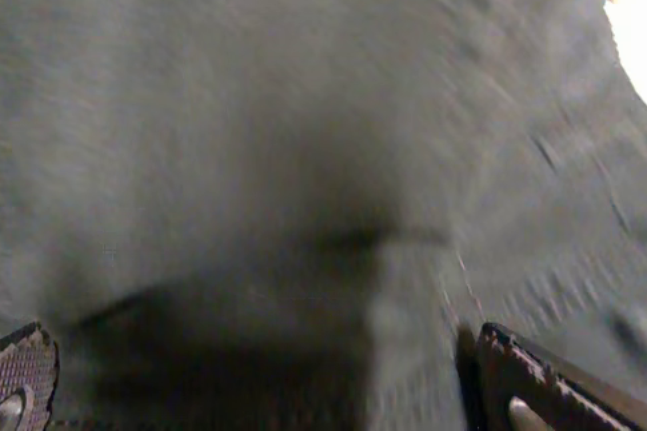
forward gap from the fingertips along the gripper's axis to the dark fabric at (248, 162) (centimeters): 4.3
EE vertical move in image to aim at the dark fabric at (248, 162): up
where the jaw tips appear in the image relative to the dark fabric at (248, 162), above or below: below
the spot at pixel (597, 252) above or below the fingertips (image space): above
